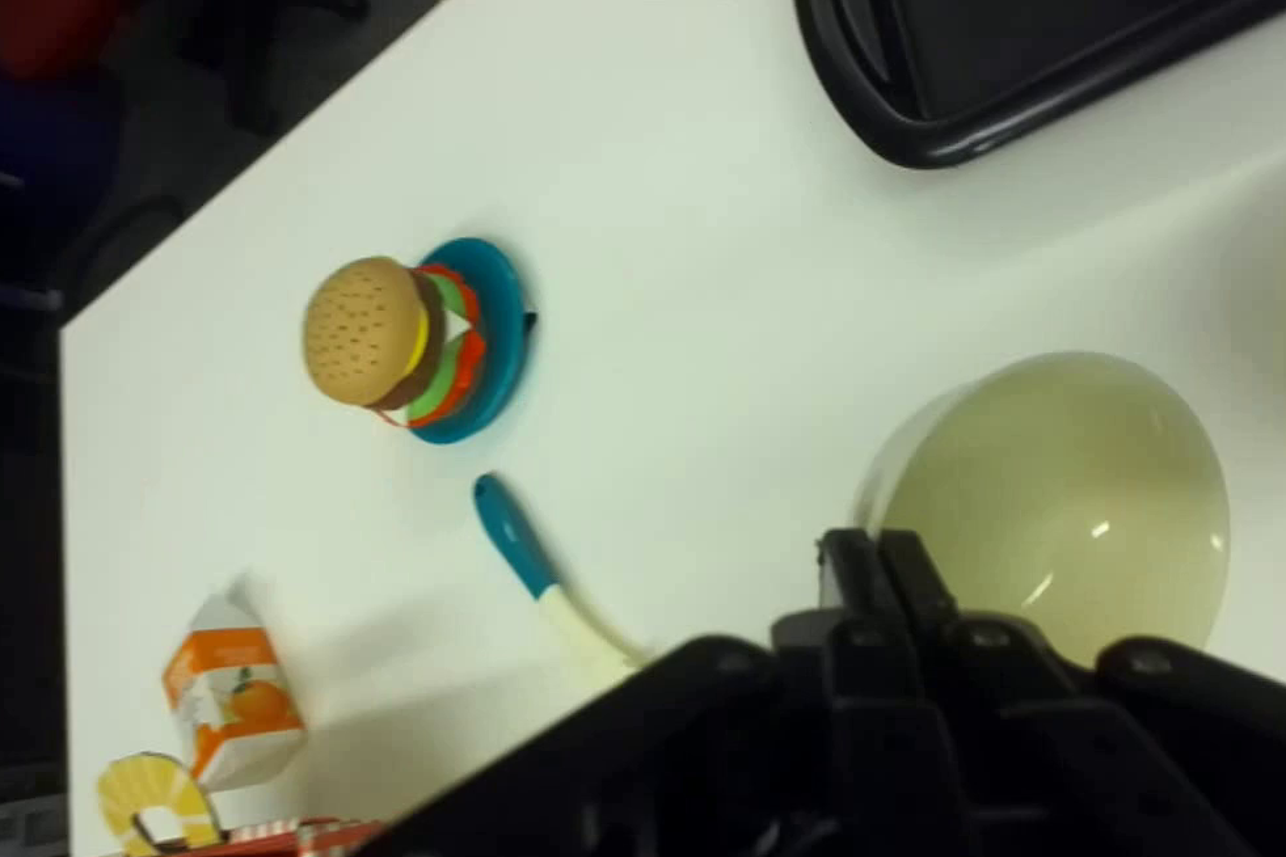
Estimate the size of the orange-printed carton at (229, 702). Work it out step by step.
Actual size ~ 9.3 cm
Edges: (195, 616), (261, 781)
Size in pixels = sqrt((261 - 195)**2 + (781 - 616)**2) = 178 px
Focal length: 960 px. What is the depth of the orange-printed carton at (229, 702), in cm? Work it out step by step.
Depth = focal length * actual size / size in pixels = 960 * 9.3 / 178 = 50.2 cm
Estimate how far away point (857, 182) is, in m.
0.347
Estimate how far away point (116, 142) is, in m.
2.395
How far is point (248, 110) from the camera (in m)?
2.009
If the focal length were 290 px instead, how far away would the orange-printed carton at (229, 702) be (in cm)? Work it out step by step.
Depth = focal length * actual size / size in pixels = 290 * 9.3 / 178 = 15.2 cm
